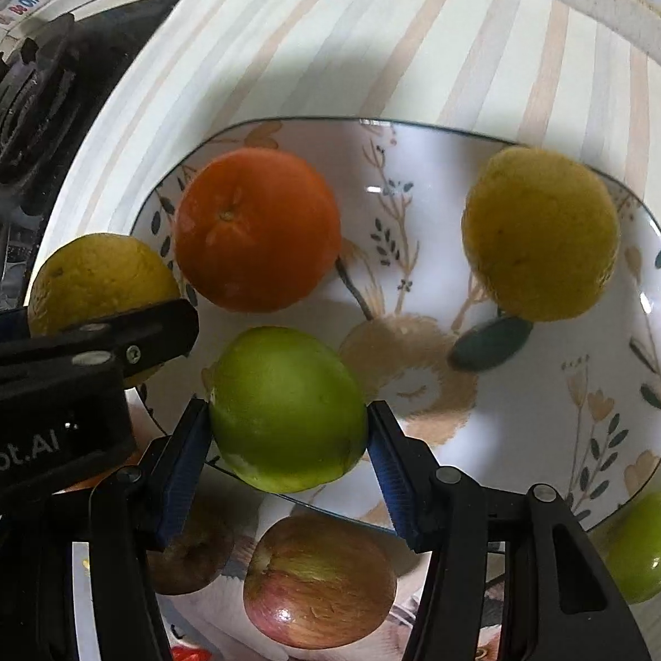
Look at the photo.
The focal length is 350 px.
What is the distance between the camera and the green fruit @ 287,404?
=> Relative to the camera, the green fruit @ 287,404 sits at a depth of 9.5 cm.
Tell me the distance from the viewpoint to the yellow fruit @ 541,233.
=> The scene depth at the yellow fruit @ 541,233 is 7.4 cm.
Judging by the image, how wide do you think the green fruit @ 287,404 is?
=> The estimated width of the green fruit @ 287,404 is 4.8 cm.
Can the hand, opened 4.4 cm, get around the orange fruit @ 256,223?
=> Nope.
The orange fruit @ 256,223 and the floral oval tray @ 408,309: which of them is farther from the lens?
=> Depth comparison of the orange fruit @ 256,223 and the floral oval tray @ 408,309: the farther is the floral oval tray.
